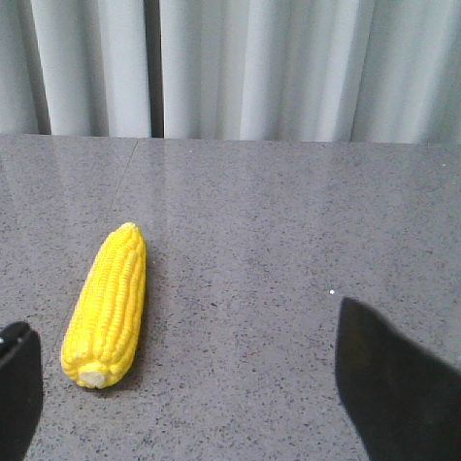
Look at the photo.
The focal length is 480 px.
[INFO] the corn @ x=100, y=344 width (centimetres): 5.0
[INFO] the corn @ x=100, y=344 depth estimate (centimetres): 32.1
